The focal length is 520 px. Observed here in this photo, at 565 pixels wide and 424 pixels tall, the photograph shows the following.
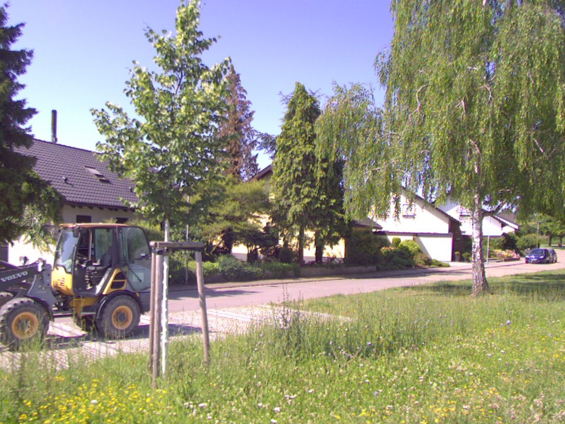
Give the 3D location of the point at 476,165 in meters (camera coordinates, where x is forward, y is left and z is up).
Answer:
(17.07, -6.05, 1.38)

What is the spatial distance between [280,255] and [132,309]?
18760 mm

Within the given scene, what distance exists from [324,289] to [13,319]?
617 inches

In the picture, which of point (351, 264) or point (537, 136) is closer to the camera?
point (537, 136)

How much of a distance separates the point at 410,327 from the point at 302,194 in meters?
22.8

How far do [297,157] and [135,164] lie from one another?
24.7 m

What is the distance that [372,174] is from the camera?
19178 millimetres

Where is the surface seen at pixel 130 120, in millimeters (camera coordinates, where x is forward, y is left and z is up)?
(5755, 1720, 995)

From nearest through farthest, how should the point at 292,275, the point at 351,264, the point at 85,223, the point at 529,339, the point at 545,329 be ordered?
1. the point at 529,339
2. the point at 545,329
3. the point at 85,223
4. the point at 292,275
5. the point at 351,264

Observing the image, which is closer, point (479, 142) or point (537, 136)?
point (537, 136)

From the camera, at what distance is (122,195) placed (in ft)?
20.2

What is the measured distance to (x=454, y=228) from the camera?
61026 millimetres

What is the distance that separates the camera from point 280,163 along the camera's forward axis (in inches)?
1258

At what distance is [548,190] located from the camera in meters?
21.1

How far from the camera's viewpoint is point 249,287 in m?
23.5

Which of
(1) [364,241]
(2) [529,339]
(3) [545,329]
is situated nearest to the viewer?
(2) [529,339]

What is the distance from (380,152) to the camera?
20903 millimetres

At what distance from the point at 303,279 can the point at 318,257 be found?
7103 millimetres

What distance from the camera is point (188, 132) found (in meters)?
6.43

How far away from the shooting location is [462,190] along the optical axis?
18038mm

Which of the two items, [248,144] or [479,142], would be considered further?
[248,144]

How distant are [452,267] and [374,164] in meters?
24.6

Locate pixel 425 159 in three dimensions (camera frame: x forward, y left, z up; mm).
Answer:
(19071, -5010, 1766)
